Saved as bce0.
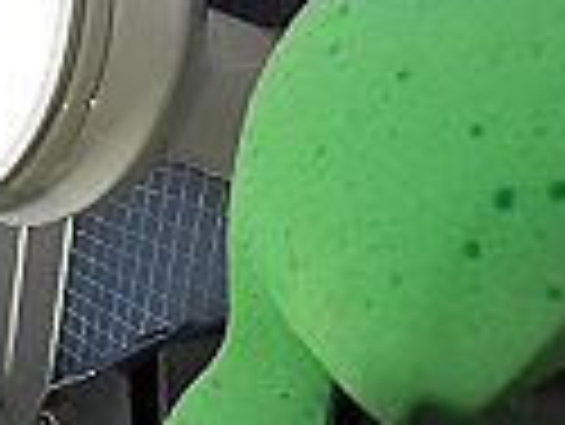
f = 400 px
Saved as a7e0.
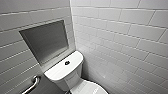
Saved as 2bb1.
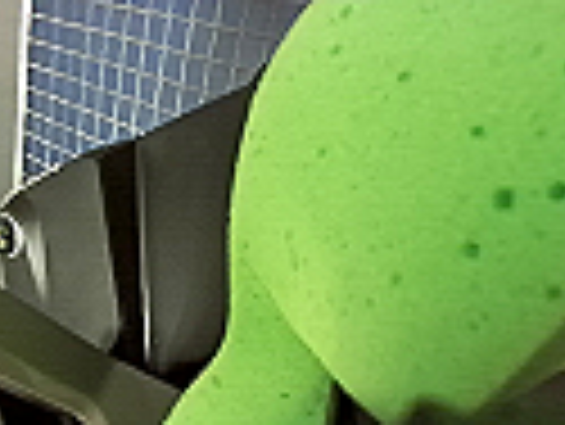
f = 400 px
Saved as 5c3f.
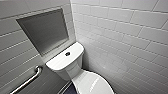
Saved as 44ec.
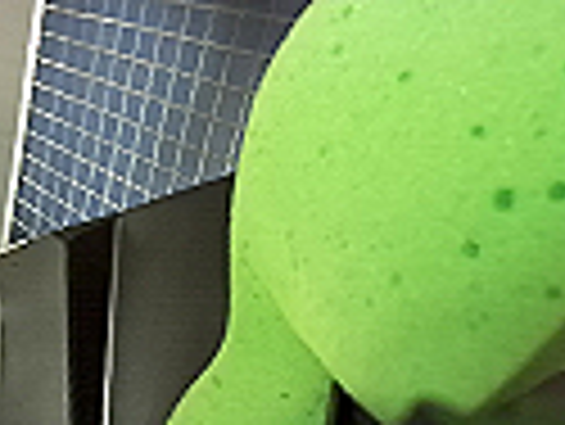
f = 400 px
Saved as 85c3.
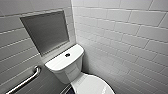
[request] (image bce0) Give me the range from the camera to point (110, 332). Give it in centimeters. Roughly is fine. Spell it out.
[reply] Ninety-three centimetres
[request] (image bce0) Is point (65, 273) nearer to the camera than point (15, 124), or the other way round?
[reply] Point (15, 124)
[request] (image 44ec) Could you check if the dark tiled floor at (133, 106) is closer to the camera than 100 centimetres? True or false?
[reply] True
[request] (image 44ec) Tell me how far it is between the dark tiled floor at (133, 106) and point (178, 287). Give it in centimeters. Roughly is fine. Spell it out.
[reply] Forty-seven centimetres
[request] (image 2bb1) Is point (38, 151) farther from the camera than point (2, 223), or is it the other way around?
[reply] Point (38, 151)
